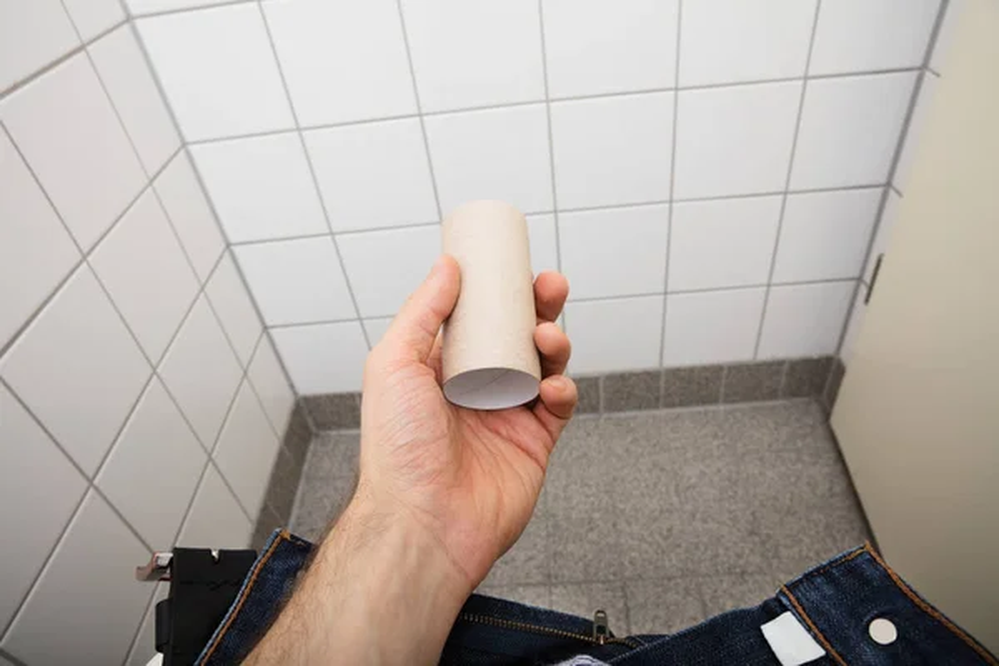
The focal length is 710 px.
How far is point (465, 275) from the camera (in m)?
0.340
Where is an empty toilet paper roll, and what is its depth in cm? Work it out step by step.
Location: (490, 310)
Edges: (488, 202), (493, 408)
Apparent size = √((493 - 488)² + (408 - 202)²) = 206 px
Physical size ≈ 9.8 cm
Depth = focal length · physical size / apparent size = 710 · 9.8 / 206 = 33.8 cm
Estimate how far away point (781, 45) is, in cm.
48.1
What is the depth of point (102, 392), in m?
0.417
